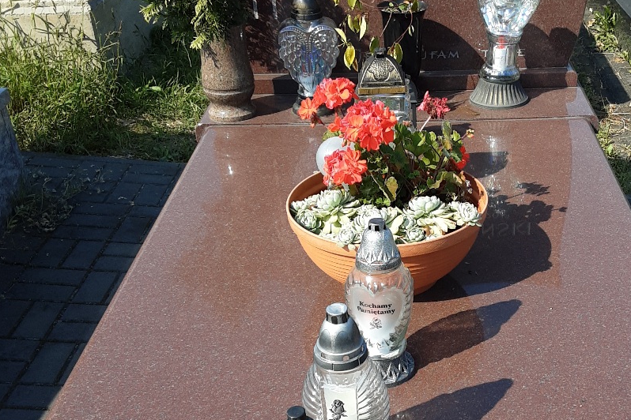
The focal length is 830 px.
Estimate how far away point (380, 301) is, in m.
1.230
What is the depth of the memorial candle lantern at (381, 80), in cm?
205.2
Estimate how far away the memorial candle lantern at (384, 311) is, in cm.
128.5
